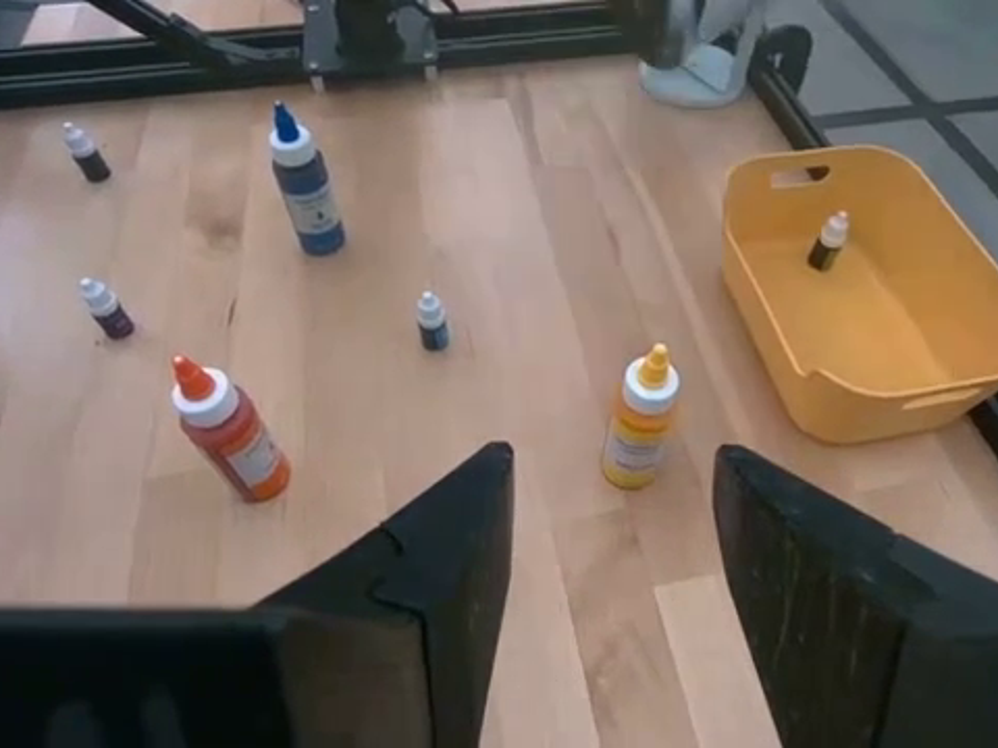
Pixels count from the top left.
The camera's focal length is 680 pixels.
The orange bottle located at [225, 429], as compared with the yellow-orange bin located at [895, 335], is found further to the left in the image.
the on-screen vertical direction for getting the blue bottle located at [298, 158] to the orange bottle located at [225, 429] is down
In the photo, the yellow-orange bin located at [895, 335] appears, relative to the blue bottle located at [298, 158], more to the right.
